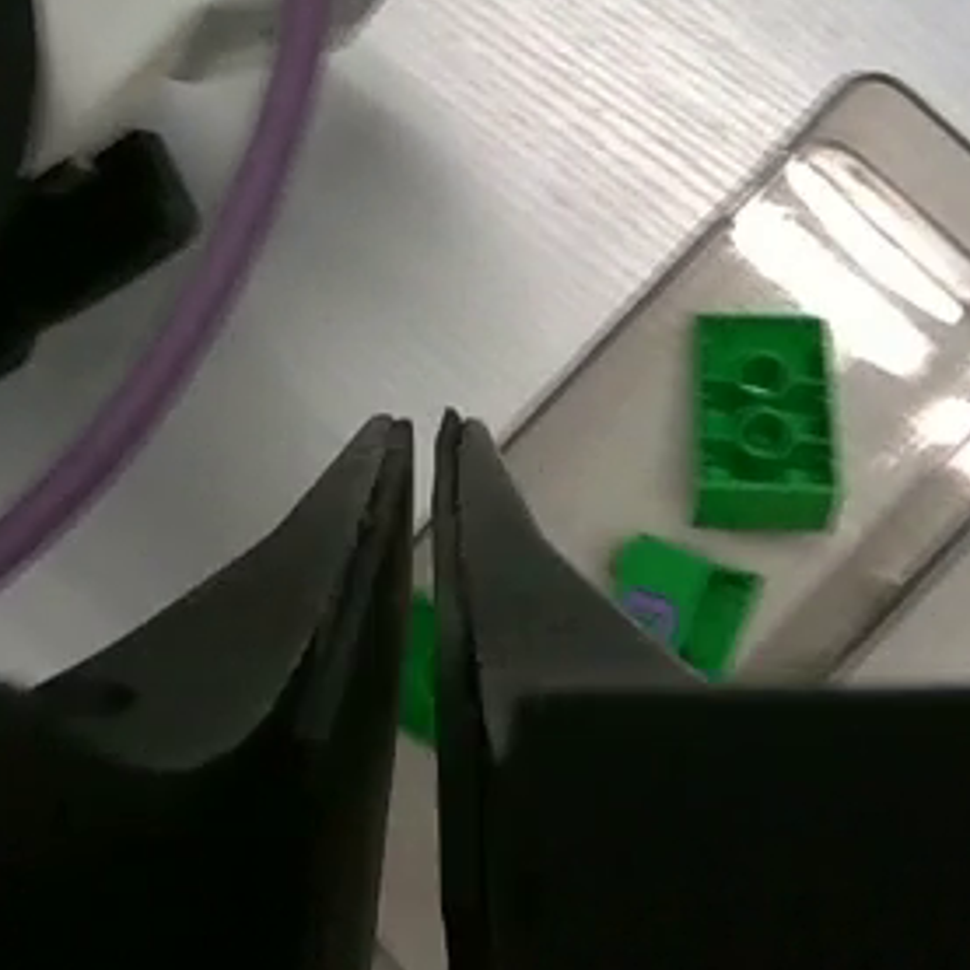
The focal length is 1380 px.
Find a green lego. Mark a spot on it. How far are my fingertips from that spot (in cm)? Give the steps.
Where the fingertips would meet: at (426, 450), depth ≈ 14.9 cm
Green lego: at (768, 460), depth ≈ 30.5 cm
Forward = object depth − fingertip depth = 30.5 − 14.9 = 15.6 cm
Right of the fingertips ≈ 7.0 cm
Down from the fingertips ≈ 2.0 cm
Distance = √(forward² + right² + down²) = √(15.6² + 7.0² + 2.0²) = 17.2 cm
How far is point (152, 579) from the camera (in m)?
0.342
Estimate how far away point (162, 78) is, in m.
0.220
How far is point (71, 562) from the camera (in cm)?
34.5
